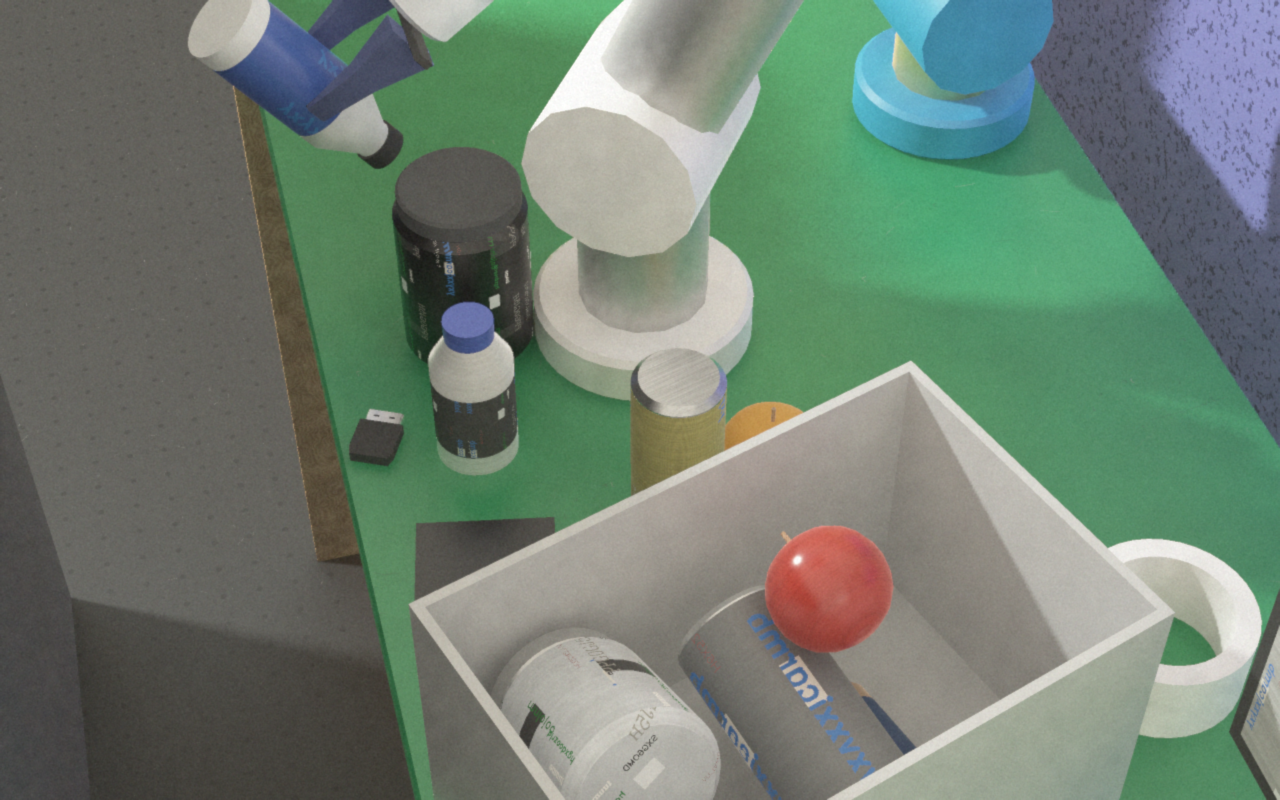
Who's farther from the camera here, the can seen at <782, 703> or the surface at <822, 321>? Use a full sentence.
In terms of distance to the camera, between the can seen at <782, 703> and the surface at <822, 321> the larger belongs to the surface at <822, 321>.
What's the camera's distance to the jar seen at <462, 245>? Use a full sentence.
Looking through the camera, the jar seen at <462, 245> is about 1.24m away.
the surface at <1236, 723> vs the plug seen at <377, 438>, which is further away
Use a full sentence.
Comparing the plug seen at <377, 438> and the surface at <1236, 723>, the more distant object is the plug seen at <377, 438>.
The surface at <547, 226> is it farther from camera than the surface at <553, 200>?
Yes.
